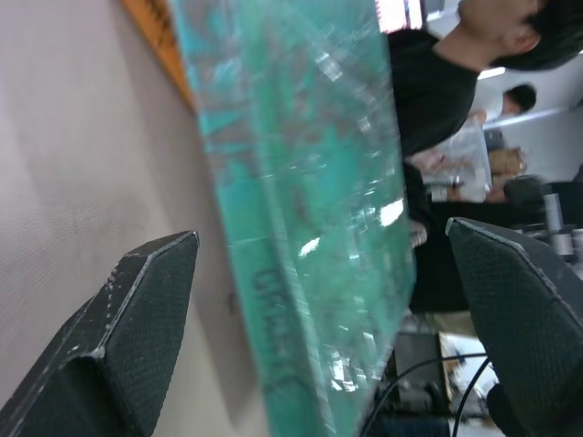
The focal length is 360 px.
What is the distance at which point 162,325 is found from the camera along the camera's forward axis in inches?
3.01

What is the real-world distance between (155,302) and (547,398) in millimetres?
76

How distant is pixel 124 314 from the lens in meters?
0.062

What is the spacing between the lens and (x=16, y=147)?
0.299ft

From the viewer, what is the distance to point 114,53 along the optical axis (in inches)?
4.82

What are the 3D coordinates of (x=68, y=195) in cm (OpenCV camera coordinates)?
(-6.3, -0.7, 10.2)

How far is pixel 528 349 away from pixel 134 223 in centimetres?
11.4

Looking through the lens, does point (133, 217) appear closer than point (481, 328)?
No

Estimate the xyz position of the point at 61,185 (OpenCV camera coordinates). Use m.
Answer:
(-0.064, -0.009, 0.100)

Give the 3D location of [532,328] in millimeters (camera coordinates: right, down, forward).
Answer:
(46, 21, 68)

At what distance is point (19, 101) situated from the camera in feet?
0.307

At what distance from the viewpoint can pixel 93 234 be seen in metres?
0.107

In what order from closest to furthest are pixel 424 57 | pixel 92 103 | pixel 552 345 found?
pixel 552 345 → pixel 92 103 → pixel 424 57

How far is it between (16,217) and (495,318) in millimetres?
117

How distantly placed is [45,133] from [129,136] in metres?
0.030

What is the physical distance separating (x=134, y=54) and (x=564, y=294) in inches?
5.71

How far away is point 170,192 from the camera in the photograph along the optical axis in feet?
0.454

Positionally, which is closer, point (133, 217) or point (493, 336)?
point (493, 336)

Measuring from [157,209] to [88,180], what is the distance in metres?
0.027

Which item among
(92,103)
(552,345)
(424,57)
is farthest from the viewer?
(424,57)

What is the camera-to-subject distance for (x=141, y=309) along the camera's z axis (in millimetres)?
67

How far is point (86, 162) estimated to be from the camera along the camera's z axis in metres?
0.109
